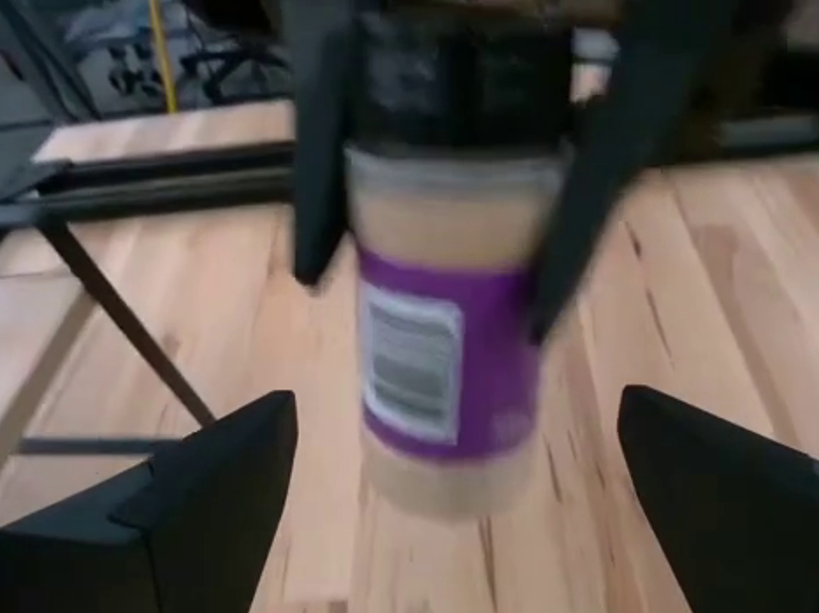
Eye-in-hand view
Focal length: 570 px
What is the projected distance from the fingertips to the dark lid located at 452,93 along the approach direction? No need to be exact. 0.01 meters along the approach axis.
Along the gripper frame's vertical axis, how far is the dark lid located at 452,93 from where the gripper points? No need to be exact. You'd move 0.06 meters up.
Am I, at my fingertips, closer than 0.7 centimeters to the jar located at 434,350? no
